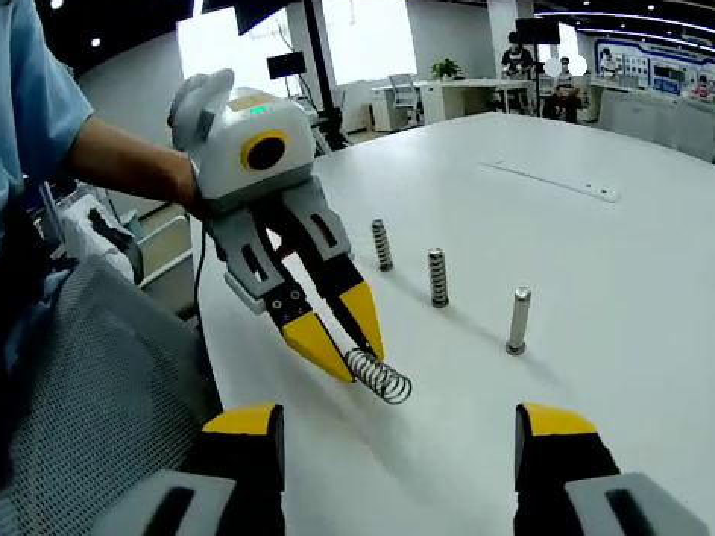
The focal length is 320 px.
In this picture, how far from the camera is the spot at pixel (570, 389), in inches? 7.1 in
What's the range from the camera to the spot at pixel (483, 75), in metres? 4.763 m
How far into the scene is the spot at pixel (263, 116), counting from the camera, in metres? 0.149 m
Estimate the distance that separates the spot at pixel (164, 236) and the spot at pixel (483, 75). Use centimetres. 576.0 cm
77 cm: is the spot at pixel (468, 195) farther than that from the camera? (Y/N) N
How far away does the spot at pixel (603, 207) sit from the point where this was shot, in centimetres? 36.6 cm
